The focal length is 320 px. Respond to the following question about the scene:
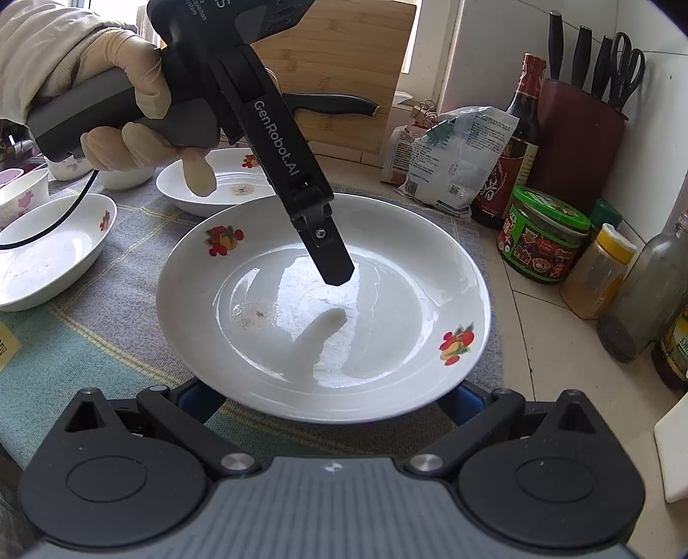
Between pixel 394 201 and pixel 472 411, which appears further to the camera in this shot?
pixel 394 201

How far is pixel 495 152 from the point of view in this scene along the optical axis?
1.030 ft

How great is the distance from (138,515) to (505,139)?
41.6 centimetres

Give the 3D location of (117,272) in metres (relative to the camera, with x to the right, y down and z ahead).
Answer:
(-0.183, -0.018, 0.228)

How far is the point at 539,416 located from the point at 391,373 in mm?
76

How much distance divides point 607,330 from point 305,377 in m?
0.307

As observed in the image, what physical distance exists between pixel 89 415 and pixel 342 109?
15.83 inches

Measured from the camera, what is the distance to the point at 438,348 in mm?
144

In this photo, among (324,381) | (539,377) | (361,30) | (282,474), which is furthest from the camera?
(361,30)

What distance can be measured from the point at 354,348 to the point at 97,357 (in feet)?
0.547

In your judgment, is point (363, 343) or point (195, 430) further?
point (363, 343)

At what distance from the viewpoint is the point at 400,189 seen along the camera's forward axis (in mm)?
425

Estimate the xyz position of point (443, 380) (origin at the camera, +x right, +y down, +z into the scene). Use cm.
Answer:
(4.3, 3.3, 11.6)

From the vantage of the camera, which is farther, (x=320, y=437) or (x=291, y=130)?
(x=320, y=437)

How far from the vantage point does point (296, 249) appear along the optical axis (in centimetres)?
20.5

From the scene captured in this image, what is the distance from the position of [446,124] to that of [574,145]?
0.173m

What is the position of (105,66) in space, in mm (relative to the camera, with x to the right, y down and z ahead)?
(-127, -127, 109)

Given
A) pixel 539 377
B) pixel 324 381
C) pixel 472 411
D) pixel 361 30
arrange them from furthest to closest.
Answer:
pixel 361 30 → pixel 539 377 → pixel 324 381 → pixel 472 411

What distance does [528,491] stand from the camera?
0.133 ft

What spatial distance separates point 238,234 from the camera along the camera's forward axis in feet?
0.628

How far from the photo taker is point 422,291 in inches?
7.12

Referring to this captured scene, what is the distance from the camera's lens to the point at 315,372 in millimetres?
147

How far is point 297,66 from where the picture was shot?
0.363m
